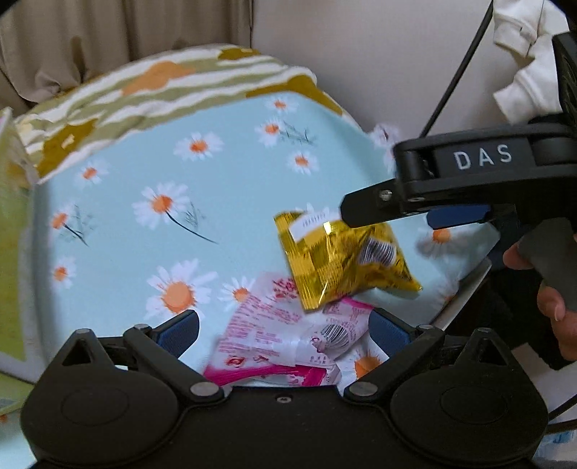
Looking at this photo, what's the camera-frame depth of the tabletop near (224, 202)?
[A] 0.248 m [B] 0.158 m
[A] 0.248 m

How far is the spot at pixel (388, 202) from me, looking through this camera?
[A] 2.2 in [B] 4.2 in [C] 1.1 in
[B] 4.2 in

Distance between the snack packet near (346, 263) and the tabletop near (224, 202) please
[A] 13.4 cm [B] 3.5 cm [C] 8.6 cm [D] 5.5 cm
[A] 13.4 cm

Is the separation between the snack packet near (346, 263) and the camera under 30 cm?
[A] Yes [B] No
[A] Yes

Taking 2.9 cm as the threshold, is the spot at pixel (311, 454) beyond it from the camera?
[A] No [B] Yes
[B] Yes

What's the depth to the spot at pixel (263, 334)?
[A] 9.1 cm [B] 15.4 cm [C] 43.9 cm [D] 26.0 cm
[B] 15.4 cm

